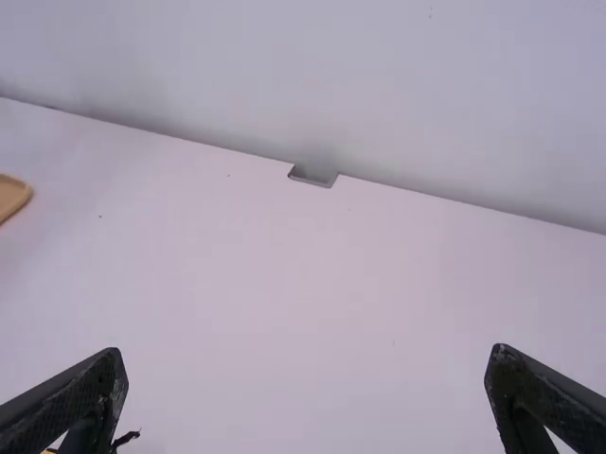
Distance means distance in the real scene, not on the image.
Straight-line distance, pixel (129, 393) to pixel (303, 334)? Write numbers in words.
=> six inches
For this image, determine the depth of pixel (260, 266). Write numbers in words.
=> sixteen inches
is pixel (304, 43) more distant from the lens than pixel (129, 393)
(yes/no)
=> yes
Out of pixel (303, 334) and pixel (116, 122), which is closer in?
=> pixel (303, 334)
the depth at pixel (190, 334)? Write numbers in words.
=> fourteen inches
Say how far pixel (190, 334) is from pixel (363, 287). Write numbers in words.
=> seven inches
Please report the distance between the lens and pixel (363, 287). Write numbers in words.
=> fifteen inches
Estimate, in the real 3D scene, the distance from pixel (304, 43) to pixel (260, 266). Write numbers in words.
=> ten inches
